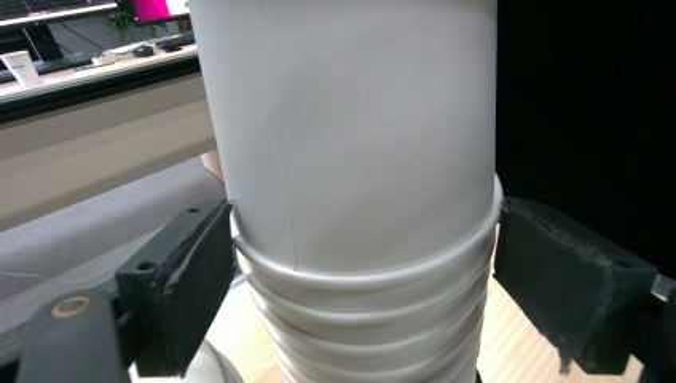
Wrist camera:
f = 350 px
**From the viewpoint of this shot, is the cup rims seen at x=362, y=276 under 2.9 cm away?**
no

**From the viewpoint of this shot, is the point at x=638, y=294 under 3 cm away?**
no

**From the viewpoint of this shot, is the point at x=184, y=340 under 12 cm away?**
yes

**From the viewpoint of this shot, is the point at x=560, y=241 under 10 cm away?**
yes

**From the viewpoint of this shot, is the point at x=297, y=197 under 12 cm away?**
yes

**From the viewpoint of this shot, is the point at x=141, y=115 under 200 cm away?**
yes

